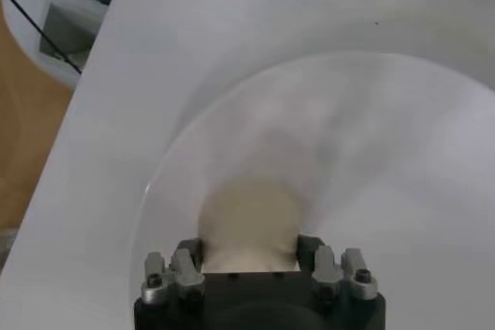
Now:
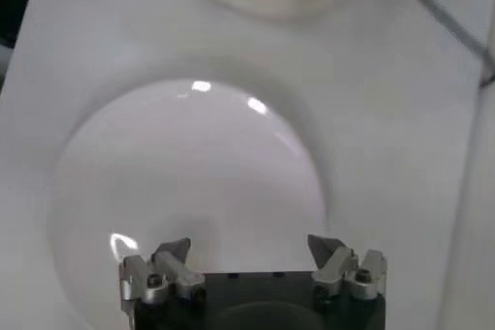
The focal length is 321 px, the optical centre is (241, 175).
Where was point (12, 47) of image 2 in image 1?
[107, 3]
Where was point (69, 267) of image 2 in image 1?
hidden
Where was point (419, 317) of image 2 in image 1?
out of view
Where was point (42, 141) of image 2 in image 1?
[139, 121]
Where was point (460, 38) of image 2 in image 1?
out of view
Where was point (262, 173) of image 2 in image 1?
[474, 221]
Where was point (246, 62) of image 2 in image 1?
[470, 31]
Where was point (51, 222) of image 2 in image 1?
[140, 248]
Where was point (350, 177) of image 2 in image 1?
out of view
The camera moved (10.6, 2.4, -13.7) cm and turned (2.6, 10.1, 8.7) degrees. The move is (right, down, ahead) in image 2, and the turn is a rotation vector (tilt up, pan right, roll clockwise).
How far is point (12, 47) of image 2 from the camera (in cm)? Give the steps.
Match in image 1: (107, 3)
Lens distortion: small
Corrected for the turn = (107, 3) rotated by (-2.6, -10.1, -8.7) degrees = (12, 33)
Disparity in y = 33 - 47 = -14 px
Pixels from centre = 33 - 175 = -142 px
Depth = (focal length * move down - pixels from centre * move ahead) / disparity = (321 * 2.4 - (-142) * (-13.7)) / (-14) = (770.4 - 1945.4) / (-14) = -1175 / (-14) = 83.9 cm
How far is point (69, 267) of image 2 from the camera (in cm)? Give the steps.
Match in image 1: hidden, so can't triangulate
Depth by eye ~ 35.3 cm
